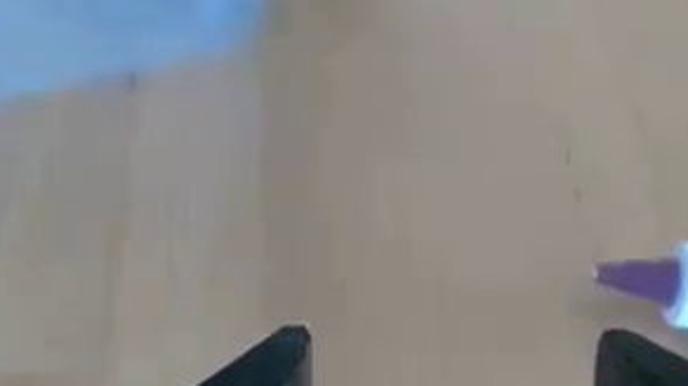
- the point at column 368, row 201 depth value: 272 millimeters
- the point at column 133, row 121 depth: 291 millimeters
- range to the point at column 78, row 347: 242 millimeters
